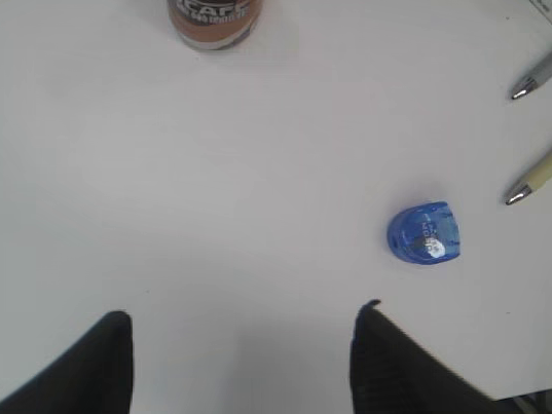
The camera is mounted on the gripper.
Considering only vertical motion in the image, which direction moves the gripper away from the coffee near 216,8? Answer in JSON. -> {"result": "down"}
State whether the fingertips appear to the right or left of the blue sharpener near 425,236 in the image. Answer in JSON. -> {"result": "left"}
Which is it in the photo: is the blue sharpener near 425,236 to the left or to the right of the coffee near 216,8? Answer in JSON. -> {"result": "right"}
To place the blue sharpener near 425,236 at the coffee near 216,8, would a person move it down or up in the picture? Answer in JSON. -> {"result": "up"}
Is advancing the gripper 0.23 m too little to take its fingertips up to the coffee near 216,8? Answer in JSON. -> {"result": false}
